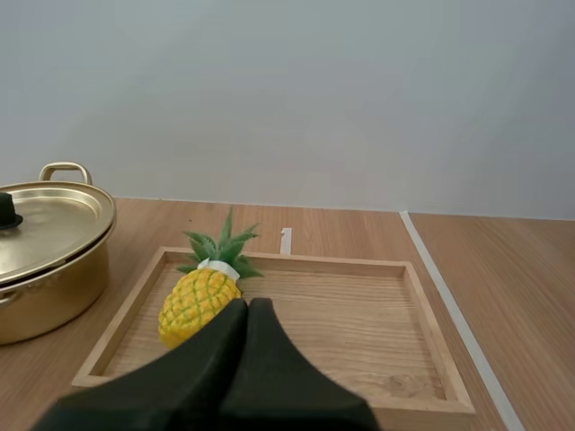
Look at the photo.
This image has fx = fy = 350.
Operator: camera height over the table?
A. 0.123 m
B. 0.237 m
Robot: B
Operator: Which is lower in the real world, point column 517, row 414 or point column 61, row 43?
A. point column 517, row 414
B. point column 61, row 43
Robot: A
